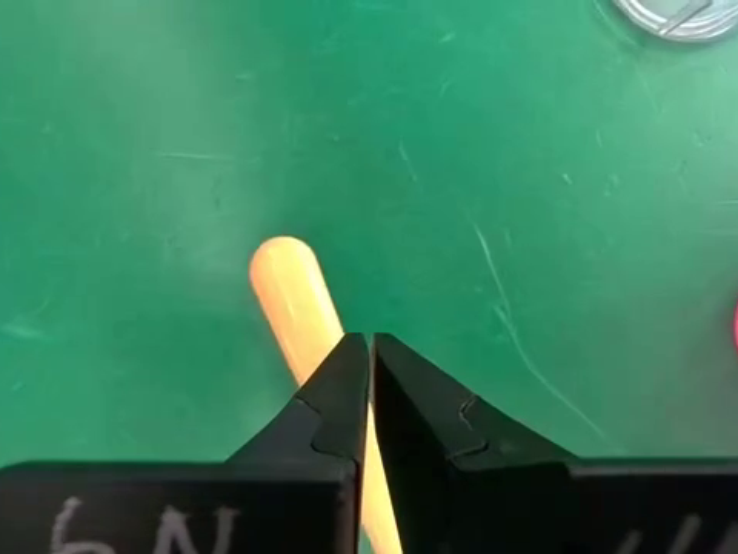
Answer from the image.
(1) I want to know how far the spot at (x=458, y=528) is from the camera. A rough figure will do. Reply in plain English.
Solution: Seen from the camera, the spot at (x=458, y=528) lies at a depth of 6 cm.
(2) I want to know how far the spot at (x=505, y=171) is from the camera. A rough figure will do. Reply in plain English.
Solution: Seen from the camera, the spot at (x=505, y=171) lies at a depth of 16 cm.
(3) I want to know how far the orange spoon handle at pixel (x=283, y=277) is from the camera. A rough figure will do. Reply in plain English.
Solution: Seen from the camera, the orange spoon handle at pixel (x=283, y=277) lies at a depth of 15 cm.
(4) I want to know how far the spot at (x=25, y=411) is from the camera. A rough figure will do. Reply in plain English.
Solution: Seen from the camera, the spot at (x=25, y=411) lies at a depth of 15 cm.
